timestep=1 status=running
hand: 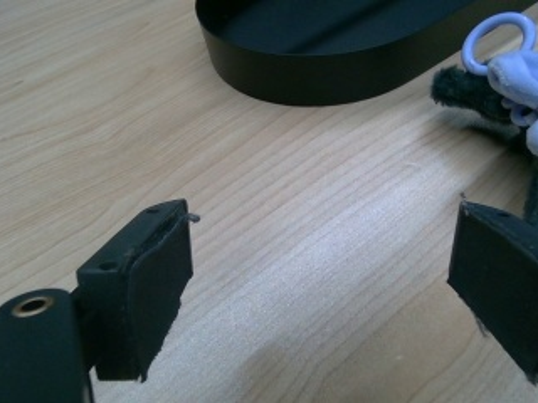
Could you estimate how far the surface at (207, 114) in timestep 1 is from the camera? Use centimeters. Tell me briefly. Estimated at 20.7 centimeters.
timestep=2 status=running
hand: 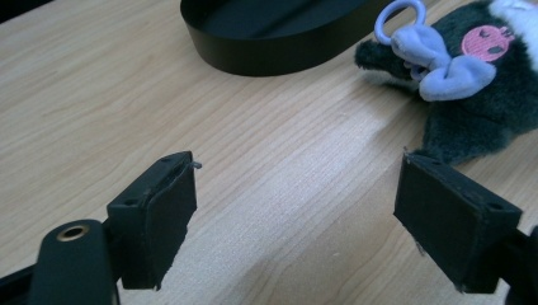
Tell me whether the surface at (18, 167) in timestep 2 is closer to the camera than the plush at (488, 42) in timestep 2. No.
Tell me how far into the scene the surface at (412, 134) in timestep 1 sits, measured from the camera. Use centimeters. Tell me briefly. 17.4 centimeters from the camera.
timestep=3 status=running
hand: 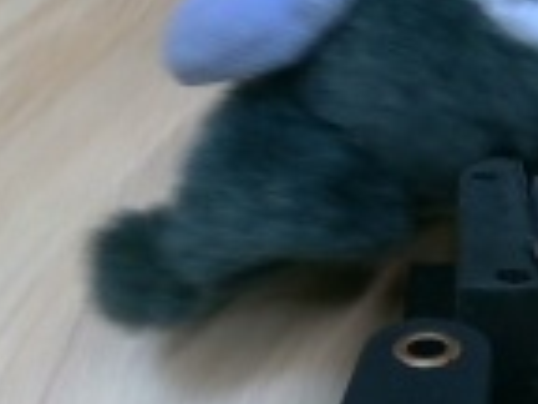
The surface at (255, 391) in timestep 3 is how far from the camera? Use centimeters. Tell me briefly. 12.3 centimeters, roughly.
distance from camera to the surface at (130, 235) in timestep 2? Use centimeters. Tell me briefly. It's roughly 6.5 centimeters from the lens.
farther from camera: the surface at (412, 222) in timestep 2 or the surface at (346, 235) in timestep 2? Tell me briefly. I think the surface at (346, 235) in timestep 2.
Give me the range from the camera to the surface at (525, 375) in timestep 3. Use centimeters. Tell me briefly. I'd say 7.1 centimeters.
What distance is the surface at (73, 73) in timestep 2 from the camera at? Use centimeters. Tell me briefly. Roughly 24.7 centimeters from the viewpoint.
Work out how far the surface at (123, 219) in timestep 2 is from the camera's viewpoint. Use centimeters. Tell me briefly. About 6.4 centimeters.
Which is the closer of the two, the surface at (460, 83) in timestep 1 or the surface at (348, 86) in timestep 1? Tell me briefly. The surface at (460, 83) in timestep 1 sits closer.
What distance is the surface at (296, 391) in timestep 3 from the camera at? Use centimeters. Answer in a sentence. The camera is 12.1 centimeters from the surface at (296, 391) in timestep 3.
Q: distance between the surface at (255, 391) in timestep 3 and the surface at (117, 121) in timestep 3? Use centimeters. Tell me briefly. They're about 5.7 centimeters apart.
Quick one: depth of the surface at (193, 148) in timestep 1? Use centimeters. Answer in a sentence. The camera is 19.2 centimeters from the surface at (193, 148) in timestep 1.
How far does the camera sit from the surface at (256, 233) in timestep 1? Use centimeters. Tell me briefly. Approximately 15.5 centimeters.
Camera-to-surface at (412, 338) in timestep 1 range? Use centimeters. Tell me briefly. Close to 12.1 centimeters.
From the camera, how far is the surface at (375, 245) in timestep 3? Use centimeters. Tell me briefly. Roughly 9.6 centimeters.
